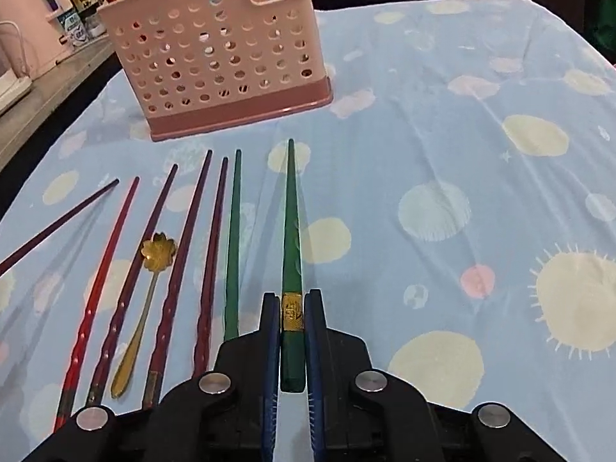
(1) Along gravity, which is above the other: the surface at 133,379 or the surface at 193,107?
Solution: the surface at 193,107
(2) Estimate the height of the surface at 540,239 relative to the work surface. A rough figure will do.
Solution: 0.00m
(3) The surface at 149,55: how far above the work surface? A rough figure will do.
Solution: 0.09m
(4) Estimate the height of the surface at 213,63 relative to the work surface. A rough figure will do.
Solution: 0.06m
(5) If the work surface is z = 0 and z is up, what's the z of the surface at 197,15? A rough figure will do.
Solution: 0.11m
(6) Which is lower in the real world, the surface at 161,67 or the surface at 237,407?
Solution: the surface at 161,67
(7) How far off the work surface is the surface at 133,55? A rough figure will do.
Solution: 0.09m
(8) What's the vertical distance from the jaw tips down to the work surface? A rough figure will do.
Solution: 0.07m
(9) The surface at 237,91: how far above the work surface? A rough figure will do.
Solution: 0.03m
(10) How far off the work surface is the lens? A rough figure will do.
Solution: 0.18m
